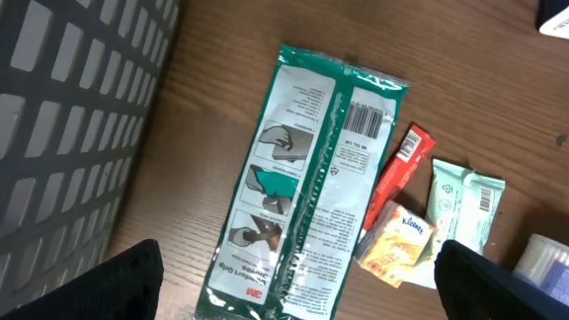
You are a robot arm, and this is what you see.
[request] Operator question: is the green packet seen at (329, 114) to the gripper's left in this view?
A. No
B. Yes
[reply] A.
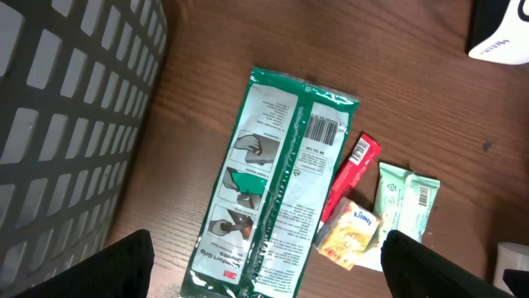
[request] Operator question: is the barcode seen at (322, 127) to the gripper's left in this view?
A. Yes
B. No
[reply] B.
